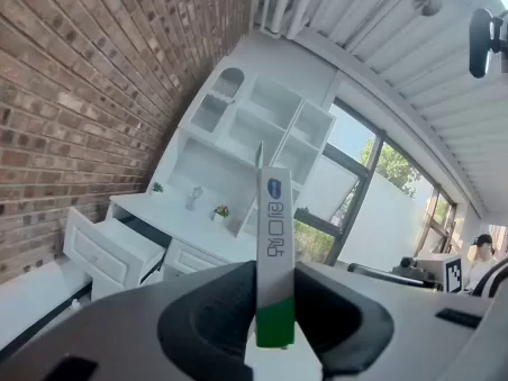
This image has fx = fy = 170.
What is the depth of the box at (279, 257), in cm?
10.1
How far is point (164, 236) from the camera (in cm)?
83.6
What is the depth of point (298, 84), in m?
1.592
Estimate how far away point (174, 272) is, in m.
0.720
